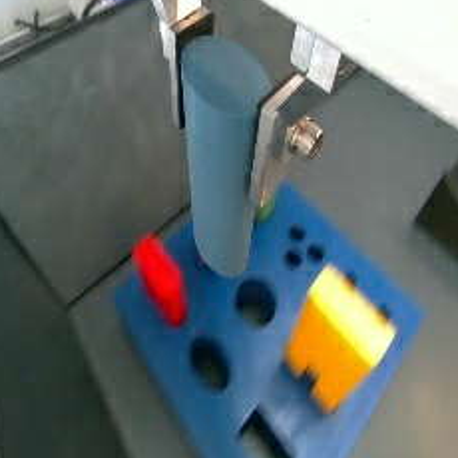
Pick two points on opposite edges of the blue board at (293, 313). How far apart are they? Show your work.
Real size ≈ 23.0 cm
Edges: (182, 425), (358, 249)
Apparent size = √((358 − 182)² + (425 − 249)²) = 249 px
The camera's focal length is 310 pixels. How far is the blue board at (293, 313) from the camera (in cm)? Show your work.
Distance = focal length × real size / apparent size = 310 × 23.0 / 249 = 28.6 cm
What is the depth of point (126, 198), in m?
0.398
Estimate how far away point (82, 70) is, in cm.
36.7
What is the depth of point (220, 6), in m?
0.446
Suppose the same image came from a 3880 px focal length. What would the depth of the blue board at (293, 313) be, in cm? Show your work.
Distance = focal length × real size / apparent size = 3880 × 23.0 / 249 = 358.4 cm
